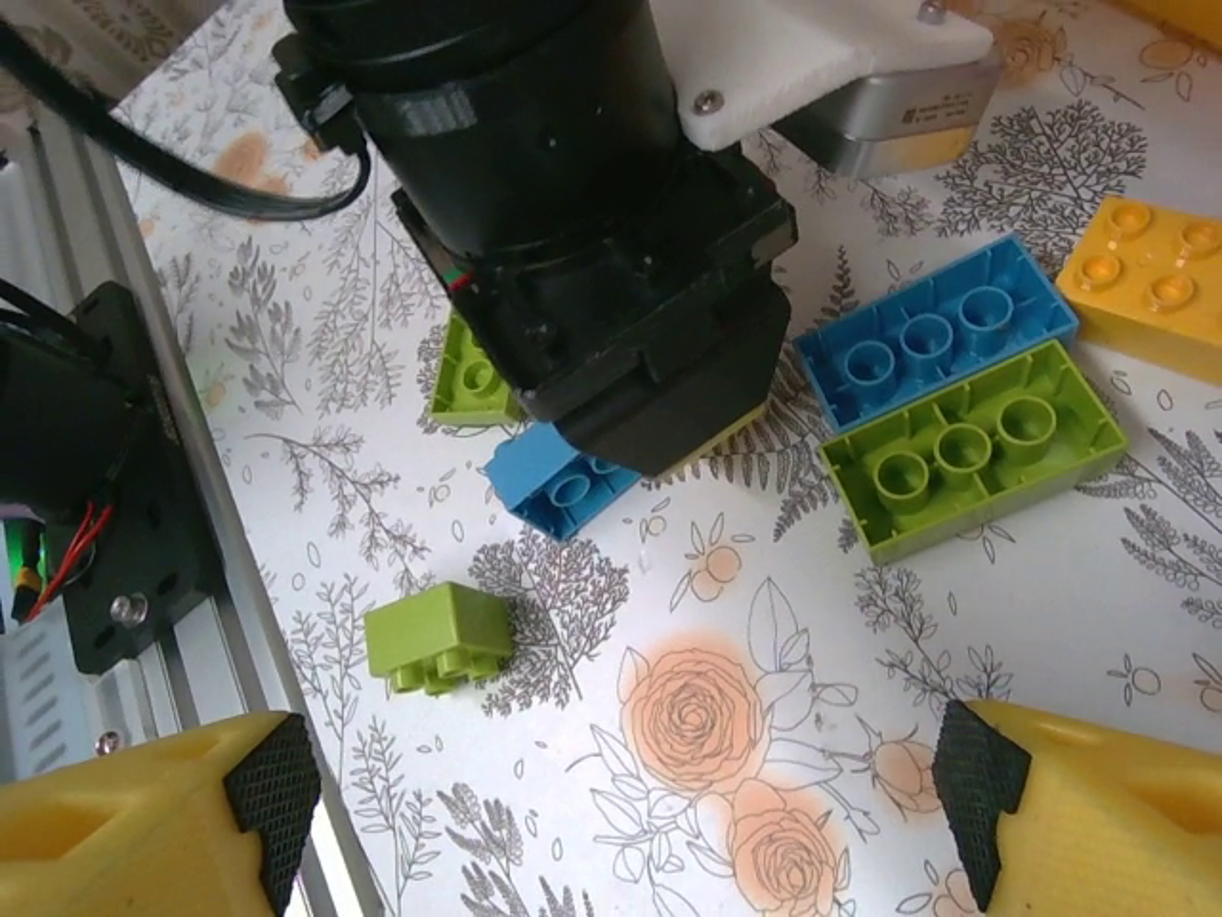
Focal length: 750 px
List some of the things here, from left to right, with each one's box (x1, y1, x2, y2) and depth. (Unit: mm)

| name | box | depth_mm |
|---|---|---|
| green toy brick | [365, 583, 514, 695] | 210 |
| blue toy brick | [796, 235, 1079, 432] | 197 |
| green toy brick | [821, 340, 1128, 564] | 188 |
| yellow toy brick | [1056, 197, 1222, 384] | 182 |

